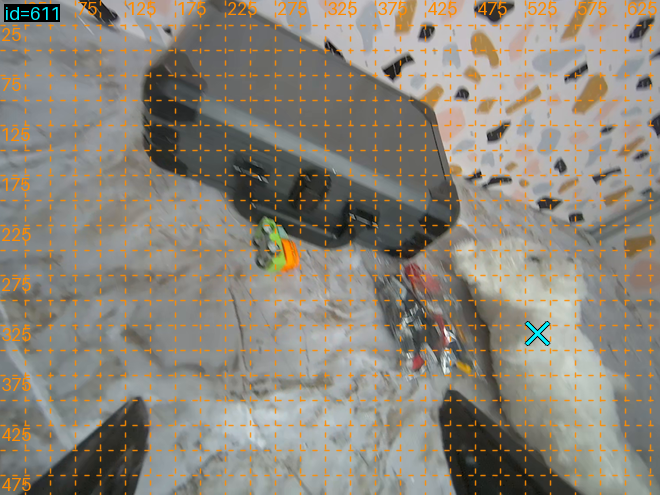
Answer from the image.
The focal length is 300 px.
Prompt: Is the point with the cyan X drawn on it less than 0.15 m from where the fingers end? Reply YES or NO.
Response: NO.

